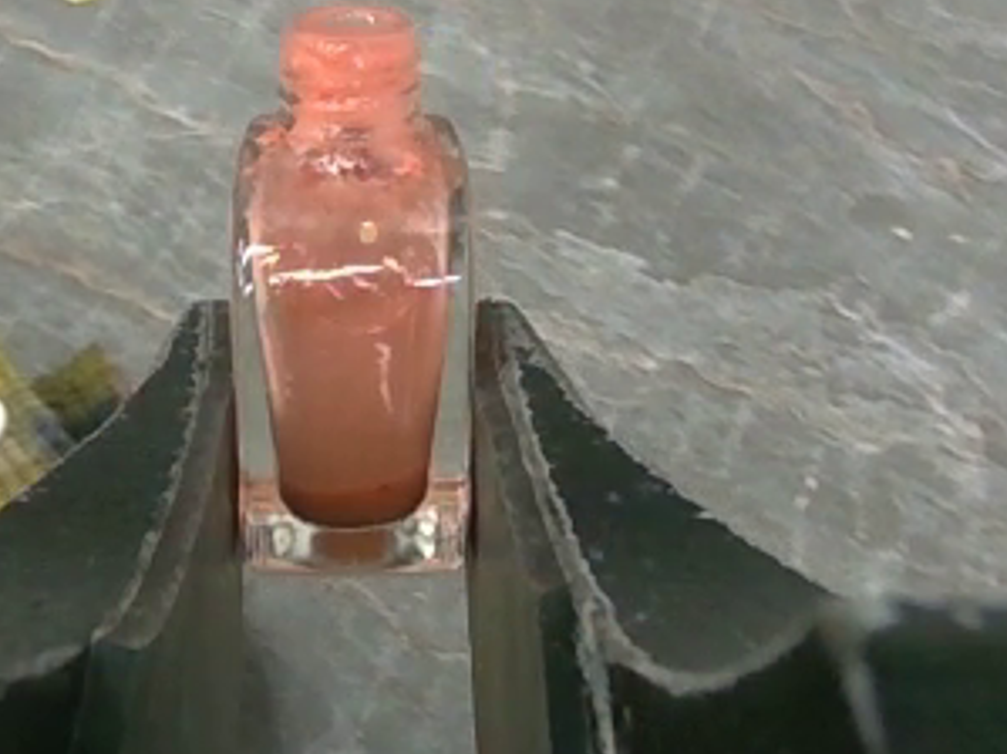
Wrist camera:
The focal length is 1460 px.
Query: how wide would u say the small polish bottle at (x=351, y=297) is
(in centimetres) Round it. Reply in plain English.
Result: To fit around the small polish bottle at (x=351, y=297), the fingers should spread 2 centimetres.
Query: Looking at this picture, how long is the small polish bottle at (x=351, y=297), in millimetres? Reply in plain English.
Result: Judging from the image, the small polish bottle at (x=351, y=297) is about 48 millimetres long.
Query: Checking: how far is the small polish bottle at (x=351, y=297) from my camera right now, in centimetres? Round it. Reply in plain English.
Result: The small polish bottle at (x=351, y=297) is at a depth of 12 centimetres.
